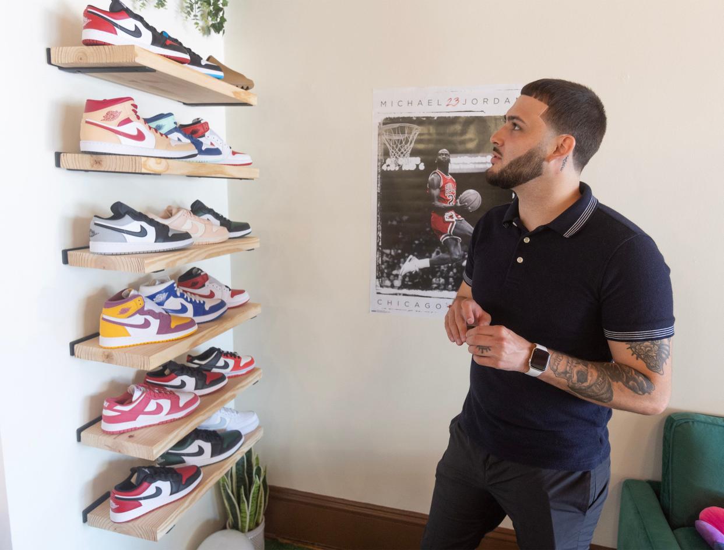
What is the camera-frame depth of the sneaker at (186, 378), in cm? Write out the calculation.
Opposite edges: (149, 371), (221, 387)
Actual span across the line of sight ~ 26.8 cm
Span in the image = sqrt((221 - 149)**2 + (387 - 371)**2) = 74 px
Focal length ~ 490 px
Distance from the camera = focal length * actual span / span in the image = 490 * 26.8 / 74 = 177.5 cm
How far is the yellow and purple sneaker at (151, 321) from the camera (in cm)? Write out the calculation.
Opposite edges: (98, 337), (197, 324)
Actual span across the line of sight ~ 30.8 cm
Span in the image = sqrt((197 - 98)**2 + (337 - 324)**2) = 100 px
Distance from the camera = focal length * actual span / span in the image = 490 * 30.8 / 100 = 150.9 cm
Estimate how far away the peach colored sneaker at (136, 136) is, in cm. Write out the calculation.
Opposite edges: (79, 142), (197, 151)
Actual span across the line of sight ~ 33.9 cm
Span in the image = sqrt((197 - 79)**2 + (151 - 142)**2) = 118 px
Distance from the camera = focal length * actual span / span in the image = 490 * 33.9 / 118 = 140.8 cm
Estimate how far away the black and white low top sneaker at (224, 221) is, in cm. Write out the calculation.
Opposite edges: (190, 206), (249, 234)
Actual span across the line of sight ~ 26.0 cm
Span in the image = sqrt((249 - 190)**2 + (234 - 206)**2) = 65 px
Distance from the camera = focal length * actual span / span in the image = 490 * 26.0 / 65 = 196.0 cm
